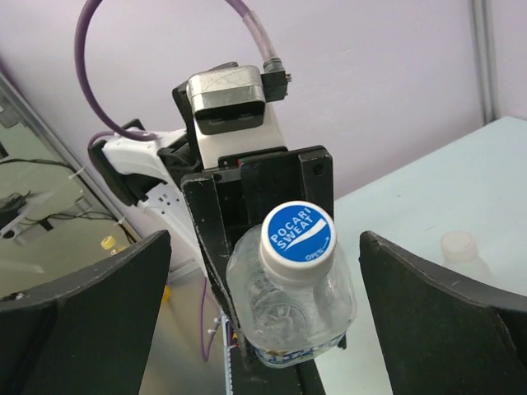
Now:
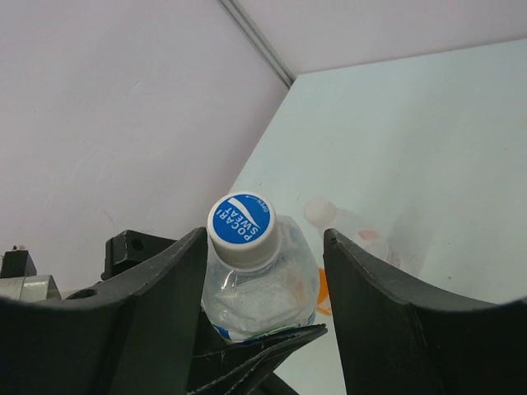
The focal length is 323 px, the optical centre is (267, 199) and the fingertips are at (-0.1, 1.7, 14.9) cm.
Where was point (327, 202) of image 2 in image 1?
[473, 242]
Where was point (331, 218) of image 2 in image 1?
[468, 259]
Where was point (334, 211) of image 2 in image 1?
[474, 256]
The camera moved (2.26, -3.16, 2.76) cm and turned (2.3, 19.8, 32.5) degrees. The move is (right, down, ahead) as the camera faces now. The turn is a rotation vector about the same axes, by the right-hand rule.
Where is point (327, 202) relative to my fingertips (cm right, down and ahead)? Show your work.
In image 1: (473, 242)
Lens distortion: small
Without the rotation = (473, 242) rotated by (-2.3, -19.8, -32.5) degrees = (340, 175)
Disparity in y = 175 - 202 = -27 px
Pixels from centre = 175 - 199 = -24 px
Depth = (focal length · move down - pixels from centre · move ahead) / disparity = (323 · (-3.16) - (-24) · 2.76) / (-27) = (-1020.68 - (-66.24)) / (-27) = -954.44 / (-27) = 35.3 cm
Right of the camera = (x - centre x) · depth / focal length = (327 - 267) · 35.3 / 323 = 6.6 cm
Down from the camera = (y - centre y) · depth / focal length = (202 - 199) · 35.3 / 323 = 0.3 cm
From the fingertips = (right, down, depth) - fingertips = (6.6, 0.3, 35.3) - (-0.1, 1.7, 14.9) = (6.7, -1.4, 20.4) cm
Between the fingers? no
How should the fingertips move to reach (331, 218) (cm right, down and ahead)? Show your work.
In image 1: (468, 259)
Lens distortion: small
Without the rotation = (468, 259) rotated by (-2.3, -19.8, -32.5) degrees = (345, 189)
Disparity in y = 189 - 218 = -29 px
Pixels from centre = 189 - 199 = -10 px
Depth = (focal length · move down - pixels from centre · move ahead) / disparity = (323 · (-3.16) - (-10) · 2.76) / (-29) = (-1020.68 - (-27.6)) / (-29) = -993.08 / (-29) = 34.2 cm
Right of the camera = (x - centre x) · depth / focal length = (331 - 267) · 34.2 / 323 = 6.8 cm
Down from the camera = (y - centre y) · depth / focal length = (218 - 199) · 34.2 / 323 = 2.0 cm
From the fingertips = (right, down, depth) - fingertips = (6.8, 2.0, 34.2) - (-0.1, 1.7, 14.9) = (6.9, 0.3, 19.3) cm
Between the fingers? no
